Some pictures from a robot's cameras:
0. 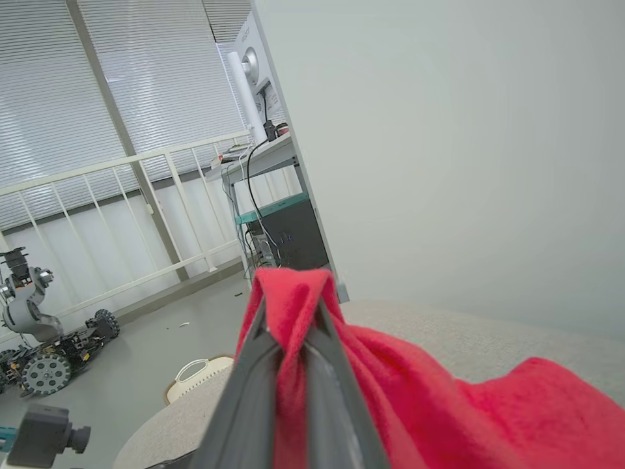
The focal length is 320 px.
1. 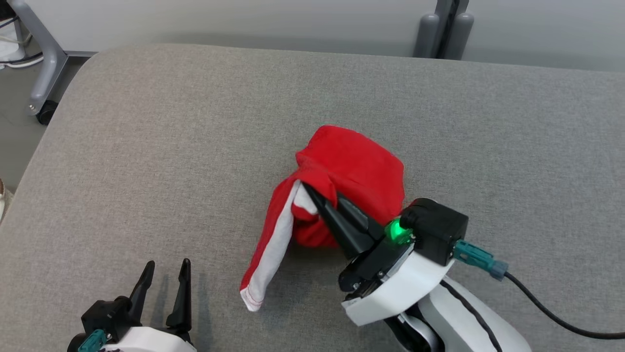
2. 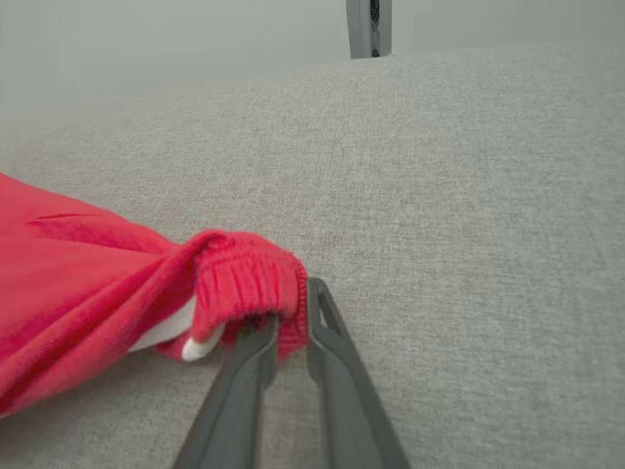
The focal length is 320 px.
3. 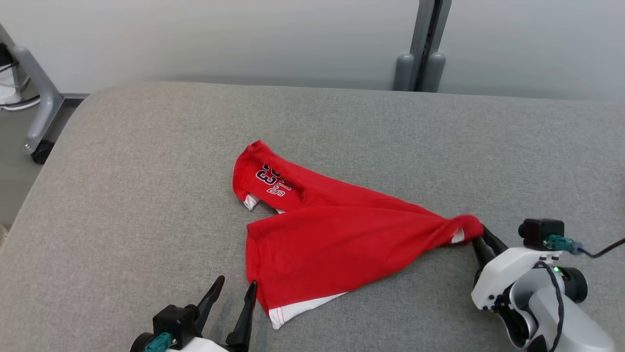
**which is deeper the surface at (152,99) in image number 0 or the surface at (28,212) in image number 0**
The surface at (152,99) in image number 0.

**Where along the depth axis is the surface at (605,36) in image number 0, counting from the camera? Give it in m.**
0.42 m.

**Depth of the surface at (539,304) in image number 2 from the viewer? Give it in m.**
0.12 m.

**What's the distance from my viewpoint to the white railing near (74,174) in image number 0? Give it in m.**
1.49 m.

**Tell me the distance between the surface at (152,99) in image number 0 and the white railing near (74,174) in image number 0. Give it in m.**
0.56 m.

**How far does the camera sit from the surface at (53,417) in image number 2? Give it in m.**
0.12 m.

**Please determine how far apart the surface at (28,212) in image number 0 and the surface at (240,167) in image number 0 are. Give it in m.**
1.10 m.

